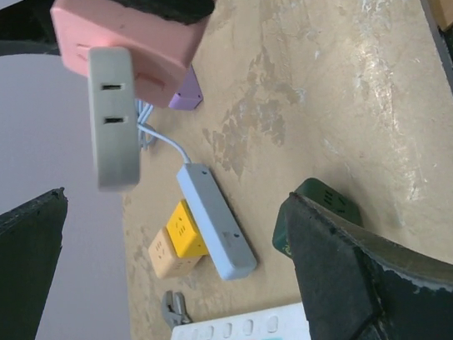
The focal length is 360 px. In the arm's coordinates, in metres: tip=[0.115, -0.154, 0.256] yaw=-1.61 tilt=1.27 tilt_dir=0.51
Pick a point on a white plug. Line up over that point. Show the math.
White plug: at (113, 117)
Going straight down, the gripper lands at: (450, 195)
Offset right in the image ≈ 0.010 m (measured in the arm's xy plane; from this camera angle, the point appears left of the landing spot)
Offset up in the image ≈ 0.031 m
Image right, in the arm's axes = (cos(yaw), sin(yaw)) = (cos(-1.61), sin(-1.61)) = (-0.039, -0.999)
Image up, in the arm's axes = (-sin(yaw), cos(yaw)) = (0.999, -0.039)
Move = offset right × image right + offset up × image up = 0.010 × (-0.039, -0.999) + 0.031 × (0.999, -0.039) = (0.031, -0.011) m
Target = tip + move = (0.115, -0.154) + (0.031, -0.011) = (0.146, -0.165) m
Distance to move = √(0.031² + (-0.011)²) = 0.033 m
Lined up before moving (within 0.02 m)? 0.033 ≥ 0.02, so no
